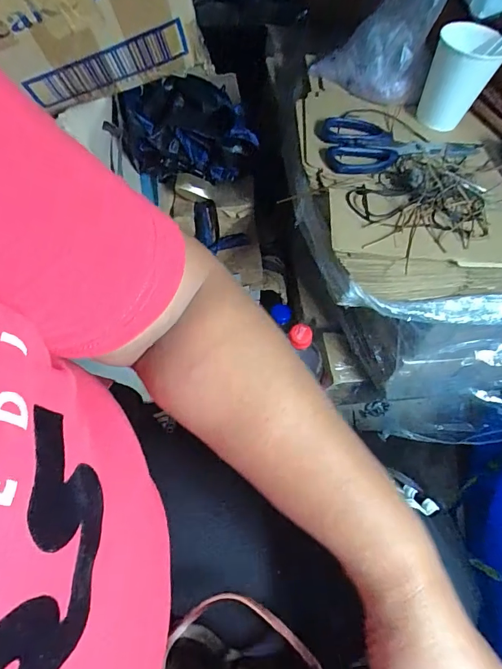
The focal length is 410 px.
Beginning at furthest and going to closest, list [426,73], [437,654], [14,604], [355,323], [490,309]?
1. [355,323]
2. [426,73]
3. [490,309]
4. [437,654]
5. [14,604]

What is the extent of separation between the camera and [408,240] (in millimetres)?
393

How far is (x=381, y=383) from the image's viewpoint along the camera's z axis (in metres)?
0.56

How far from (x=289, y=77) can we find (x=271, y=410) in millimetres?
515

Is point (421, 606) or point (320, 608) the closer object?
point (421, 606)

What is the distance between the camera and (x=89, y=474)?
6.60 inches

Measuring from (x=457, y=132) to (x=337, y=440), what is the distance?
1.475ft

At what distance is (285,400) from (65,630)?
5.19 inches

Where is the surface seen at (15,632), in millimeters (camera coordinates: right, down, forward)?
(-72, 91, 124)

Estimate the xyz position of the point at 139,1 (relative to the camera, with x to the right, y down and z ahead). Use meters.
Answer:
(-0.097, -0.287, 0.350)

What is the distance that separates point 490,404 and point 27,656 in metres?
0.49

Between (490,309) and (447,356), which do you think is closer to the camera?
(490,309)

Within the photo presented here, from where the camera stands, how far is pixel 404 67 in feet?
1.51

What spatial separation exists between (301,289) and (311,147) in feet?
0.79

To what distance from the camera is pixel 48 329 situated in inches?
6.94

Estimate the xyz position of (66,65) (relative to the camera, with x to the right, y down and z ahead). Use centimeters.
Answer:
(-17.3, -25.1, 38.0)

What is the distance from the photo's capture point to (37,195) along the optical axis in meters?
0.17

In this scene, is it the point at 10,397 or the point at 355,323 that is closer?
the point at 10,397

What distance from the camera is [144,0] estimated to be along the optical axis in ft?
1.15

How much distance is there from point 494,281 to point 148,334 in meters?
0.35

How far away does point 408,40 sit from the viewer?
437 mm

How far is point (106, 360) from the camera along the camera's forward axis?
0.26 meters

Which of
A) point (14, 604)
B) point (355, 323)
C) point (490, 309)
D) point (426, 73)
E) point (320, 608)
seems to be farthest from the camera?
point (355, 323)
